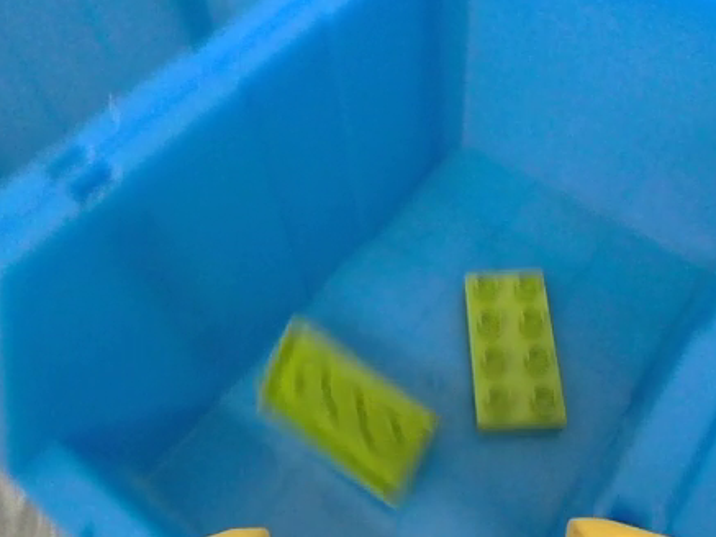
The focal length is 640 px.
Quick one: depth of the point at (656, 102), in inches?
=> About 8.9 inches from the camera.
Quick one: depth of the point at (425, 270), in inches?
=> About 10.7 inches from the camera.
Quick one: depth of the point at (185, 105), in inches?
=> About 6.9 inches from the camera.
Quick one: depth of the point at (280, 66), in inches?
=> About 7.5 inches from the camera.
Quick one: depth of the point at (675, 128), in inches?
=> About 8.9 inches from the camera.
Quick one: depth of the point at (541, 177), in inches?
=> About 11.4 inches from the camera.
